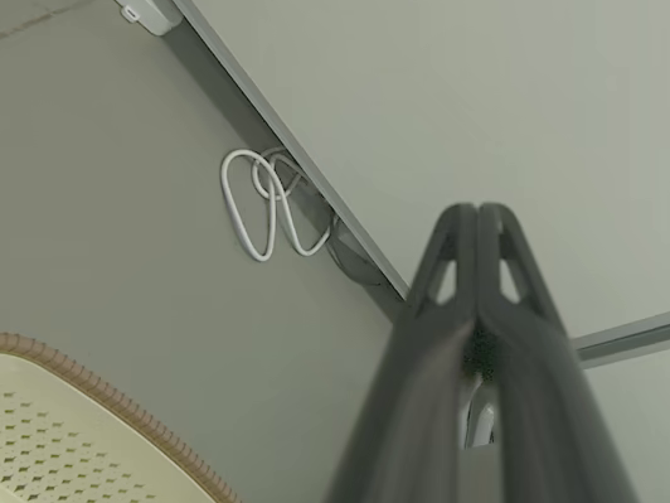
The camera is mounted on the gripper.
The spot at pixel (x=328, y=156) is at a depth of 83.2 cm.
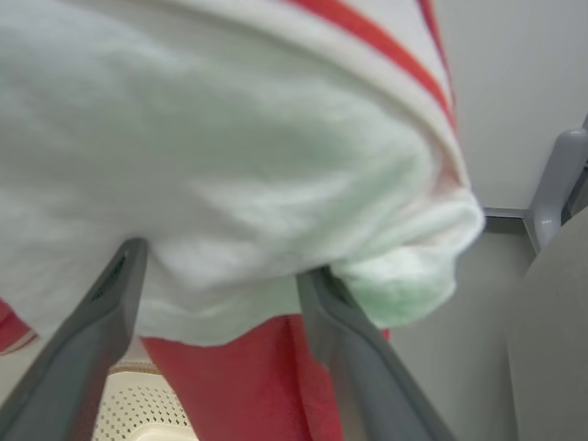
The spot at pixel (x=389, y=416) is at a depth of 6.4 cm.
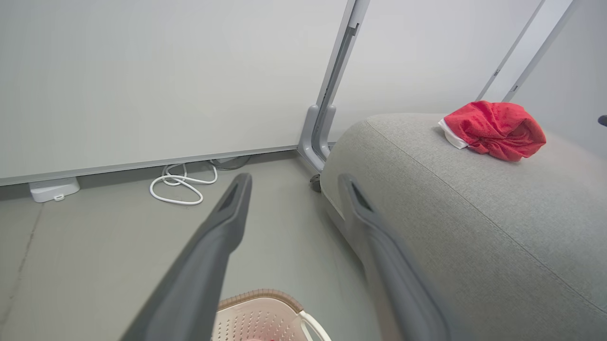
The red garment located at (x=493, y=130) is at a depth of 41.6 cm.
